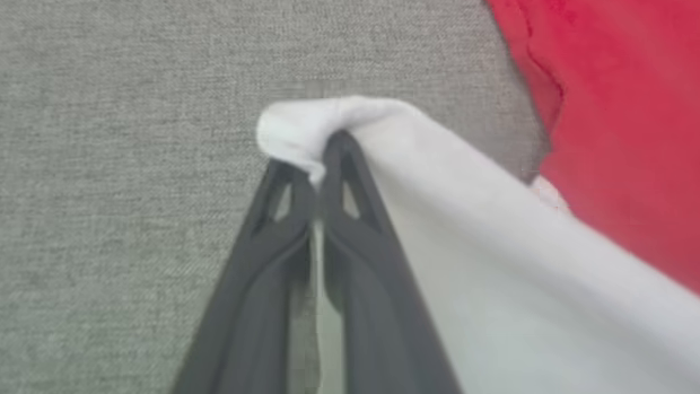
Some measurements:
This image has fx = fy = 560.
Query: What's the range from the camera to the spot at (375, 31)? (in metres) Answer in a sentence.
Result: Looking through the camera, the spot at (375, 31) is about 0.166 metres away.
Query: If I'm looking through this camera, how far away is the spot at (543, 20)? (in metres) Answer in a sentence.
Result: Measured from the camera, the spot at (543, 20) is 0.169 metres away.
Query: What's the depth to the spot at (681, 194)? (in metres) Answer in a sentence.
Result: Along the camera's viewing axis, the spot at (681, 194) is 0.148 metres out.
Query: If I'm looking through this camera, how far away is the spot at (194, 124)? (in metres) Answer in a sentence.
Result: The distance between the lens and the spot at (194, 124) is 0.150 metres.
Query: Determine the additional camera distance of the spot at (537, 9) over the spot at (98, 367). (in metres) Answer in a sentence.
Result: Relative to the camera, the spot at (537, 9) is deeper than the spot at (98, 367) by 0.043 metres.
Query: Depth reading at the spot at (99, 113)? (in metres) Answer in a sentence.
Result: Along the camera's viewing axis, the spot at (99, 113) is 0.150 metres out.
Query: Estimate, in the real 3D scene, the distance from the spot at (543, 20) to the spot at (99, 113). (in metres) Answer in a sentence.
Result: The segment joining the spot at (543, 20) and the spot at (99, 113) has a length of 0.136 metres.
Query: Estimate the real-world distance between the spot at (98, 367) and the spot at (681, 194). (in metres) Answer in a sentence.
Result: From the spot at (98, 367) to the spot at (681, 194) it is 0.149 metres.
